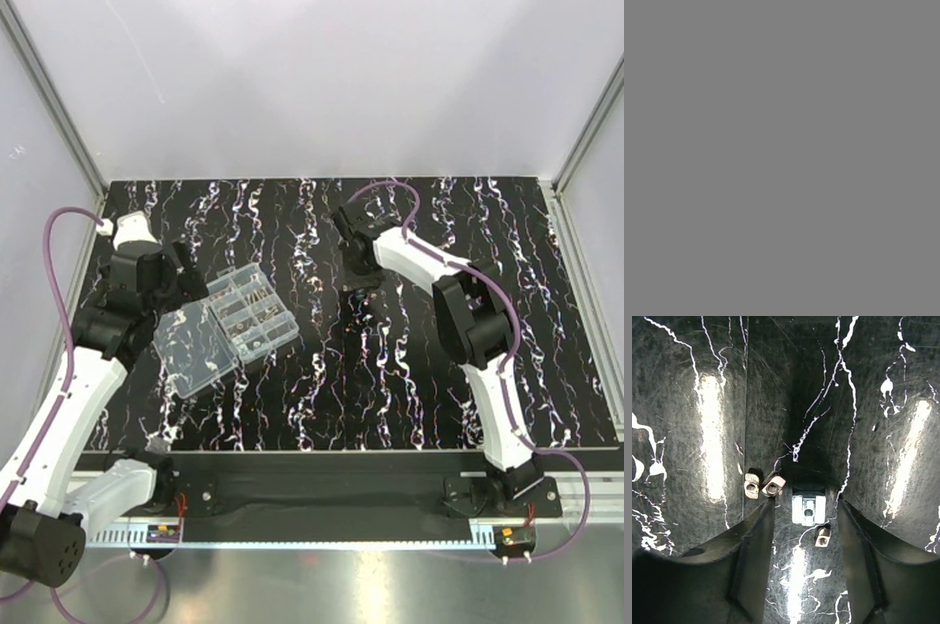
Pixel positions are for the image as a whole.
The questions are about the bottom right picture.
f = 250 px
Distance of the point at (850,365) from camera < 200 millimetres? yes
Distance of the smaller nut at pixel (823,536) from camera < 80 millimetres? no
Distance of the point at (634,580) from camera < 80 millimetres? yes
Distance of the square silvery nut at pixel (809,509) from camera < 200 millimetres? yes
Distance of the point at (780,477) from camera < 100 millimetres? no
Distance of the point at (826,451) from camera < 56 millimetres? no
